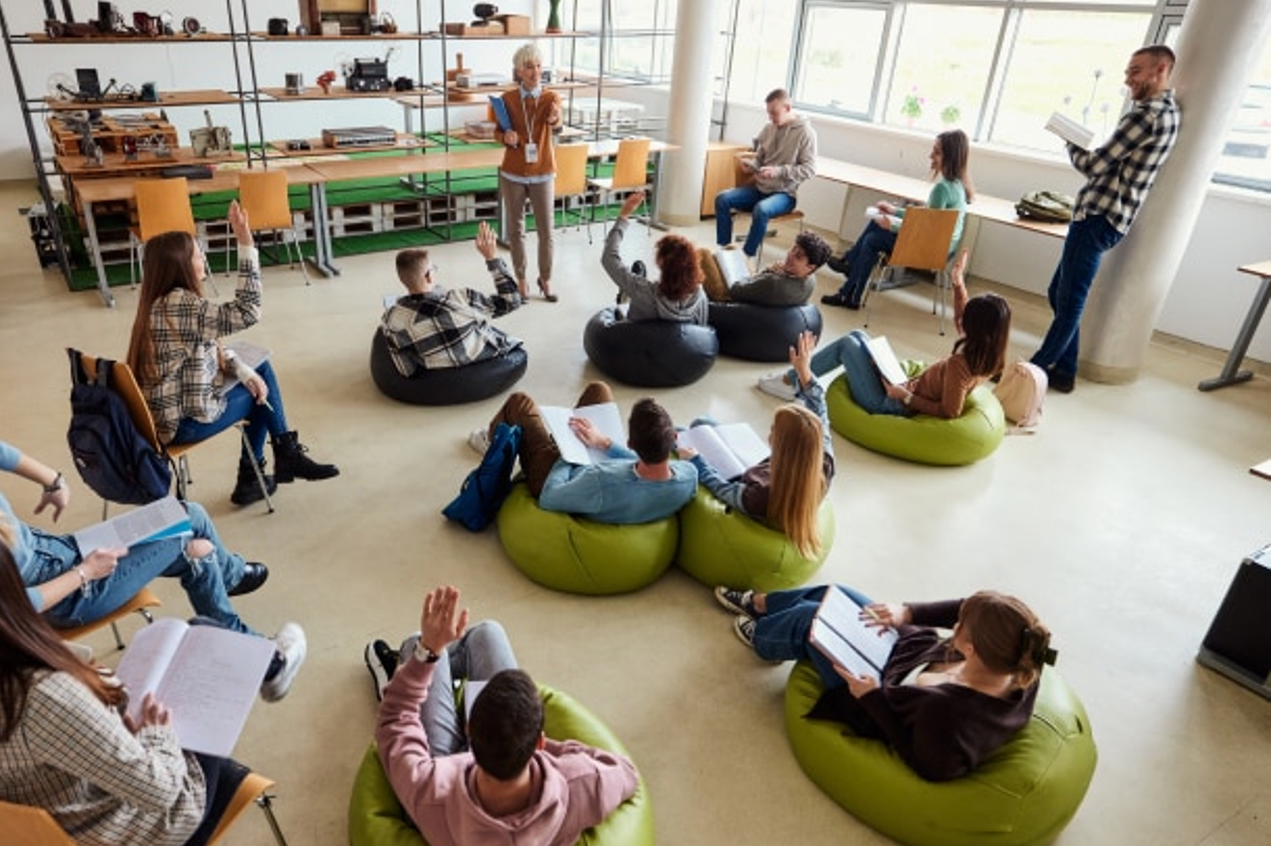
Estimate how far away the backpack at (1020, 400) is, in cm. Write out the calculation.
Edges: (1022, 360), (1022, 429)
Real size ≈ 37.8 cm
Size in the image = 429 − 360 = 69 px
Focal length ≈ 890 px
Depth = focal length × real size ÷ size in the image = 890 × 37.8 ÷ 69 = 487.6 cm
